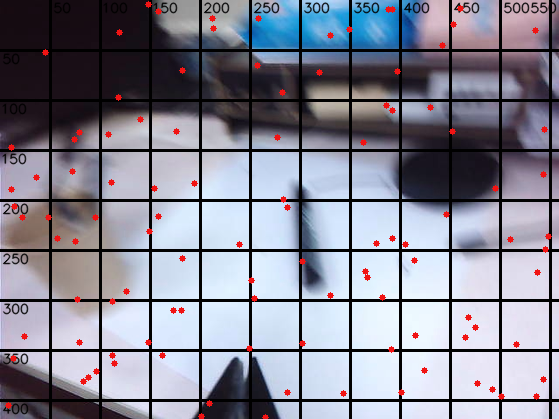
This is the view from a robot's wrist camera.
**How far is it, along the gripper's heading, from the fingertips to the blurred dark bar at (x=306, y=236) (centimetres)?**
22.9

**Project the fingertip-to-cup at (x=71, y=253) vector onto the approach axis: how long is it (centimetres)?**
16.0

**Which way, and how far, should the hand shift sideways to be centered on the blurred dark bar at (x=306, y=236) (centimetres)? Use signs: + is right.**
2.4

